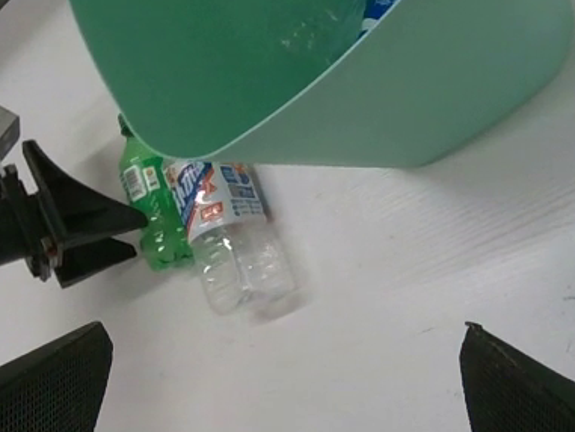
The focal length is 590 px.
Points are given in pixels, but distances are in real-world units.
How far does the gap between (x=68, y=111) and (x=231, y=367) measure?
1.168 feet

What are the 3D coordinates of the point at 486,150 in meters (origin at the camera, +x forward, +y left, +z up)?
(0.446, -0.151, 0.049)

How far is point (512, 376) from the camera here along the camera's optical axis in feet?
0.35

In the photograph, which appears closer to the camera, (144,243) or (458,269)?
(458,269)

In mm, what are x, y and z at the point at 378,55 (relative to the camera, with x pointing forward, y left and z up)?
(238, -36, 63)

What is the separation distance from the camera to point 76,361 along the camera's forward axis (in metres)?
0.13

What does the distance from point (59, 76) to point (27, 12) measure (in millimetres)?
97

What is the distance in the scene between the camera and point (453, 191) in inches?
18.11

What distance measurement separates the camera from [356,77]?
0.24 m

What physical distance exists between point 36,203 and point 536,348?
16.86 inches

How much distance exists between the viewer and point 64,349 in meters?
0.12

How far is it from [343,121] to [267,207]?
27.2cm

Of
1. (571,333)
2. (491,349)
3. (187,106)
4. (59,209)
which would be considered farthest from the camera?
(59,209)

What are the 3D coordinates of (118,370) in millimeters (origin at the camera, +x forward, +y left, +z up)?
(662, 191, -175)

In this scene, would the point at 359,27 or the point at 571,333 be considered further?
the point at 359,27

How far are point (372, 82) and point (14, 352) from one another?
68.3 centimetres

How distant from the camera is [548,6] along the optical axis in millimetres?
314

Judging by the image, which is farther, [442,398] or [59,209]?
[59,209]

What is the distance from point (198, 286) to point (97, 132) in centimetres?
21.8

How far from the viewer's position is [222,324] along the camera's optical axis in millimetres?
583

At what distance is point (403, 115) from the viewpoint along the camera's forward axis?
32.2 centimetres

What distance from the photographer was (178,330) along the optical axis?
24.14 inches

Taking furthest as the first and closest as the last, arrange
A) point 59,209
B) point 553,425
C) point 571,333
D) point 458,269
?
1. point 59,209
2. point 458,269
3. point 571,333
4. point 553,425
